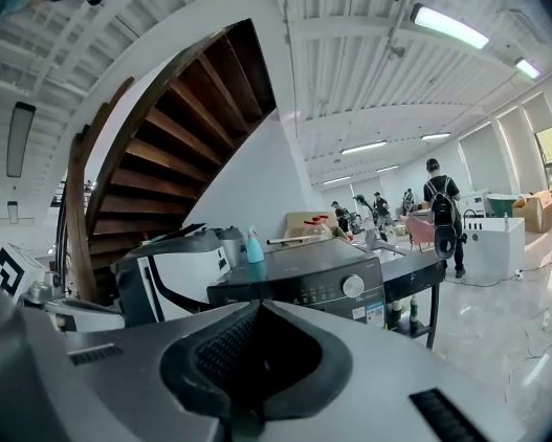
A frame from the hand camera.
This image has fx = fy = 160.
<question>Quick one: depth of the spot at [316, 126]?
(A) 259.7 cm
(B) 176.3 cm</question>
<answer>A</answer>
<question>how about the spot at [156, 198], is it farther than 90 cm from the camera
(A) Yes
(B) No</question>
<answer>A</answer>
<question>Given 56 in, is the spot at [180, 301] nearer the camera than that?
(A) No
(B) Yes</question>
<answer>B</answer>
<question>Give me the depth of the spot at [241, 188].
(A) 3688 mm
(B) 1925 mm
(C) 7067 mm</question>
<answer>B</answer>
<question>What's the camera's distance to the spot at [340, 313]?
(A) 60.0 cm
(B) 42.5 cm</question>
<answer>B</answer>
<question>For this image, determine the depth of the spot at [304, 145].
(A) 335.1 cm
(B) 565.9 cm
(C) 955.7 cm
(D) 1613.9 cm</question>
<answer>A</answer>
